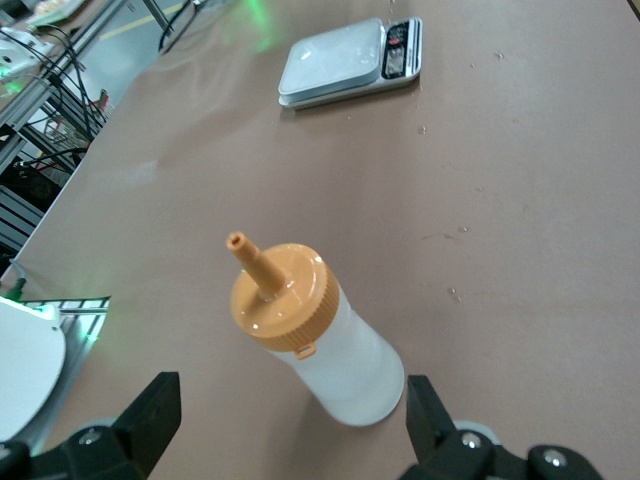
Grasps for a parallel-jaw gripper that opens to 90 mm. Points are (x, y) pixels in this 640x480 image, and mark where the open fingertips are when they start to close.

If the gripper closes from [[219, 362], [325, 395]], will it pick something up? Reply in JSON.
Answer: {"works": false, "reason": "slips"}

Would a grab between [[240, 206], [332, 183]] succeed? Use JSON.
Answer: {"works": false, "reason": "misses"}

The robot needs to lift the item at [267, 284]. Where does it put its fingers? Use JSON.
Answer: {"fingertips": [[265, 215], [287, 372]]}

